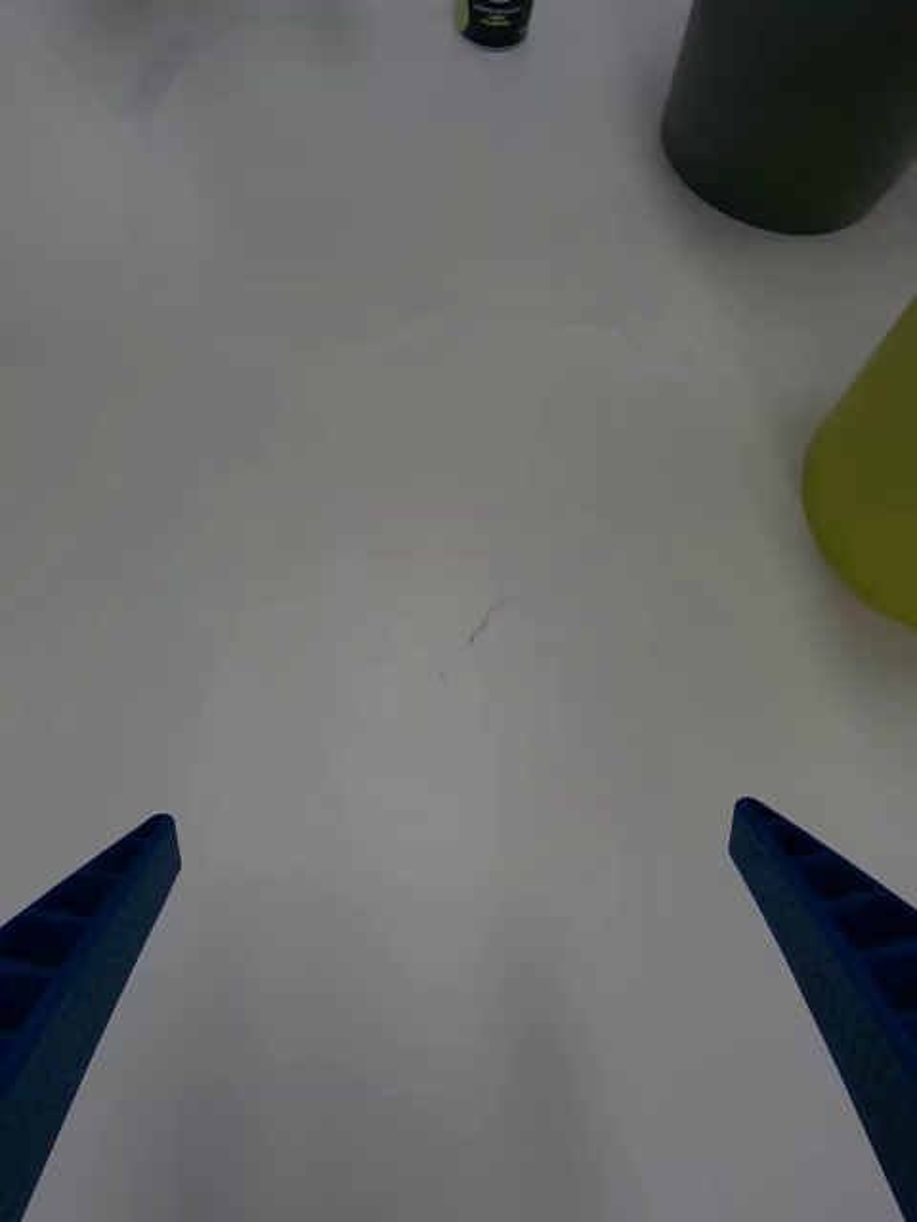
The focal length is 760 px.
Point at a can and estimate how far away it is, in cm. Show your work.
Pixel: (495, 21)
Opposite edges: (459, 25), (528, 25)
Size in the image = 528 - 459 = 69 px
True size: about 4.8 cm
Depth = focal length * true size / size in the image = 760 * 4.8 / 69 = 52.9 cm
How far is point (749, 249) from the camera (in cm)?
48.6
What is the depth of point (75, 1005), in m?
0.107
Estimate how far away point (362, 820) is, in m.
0.316
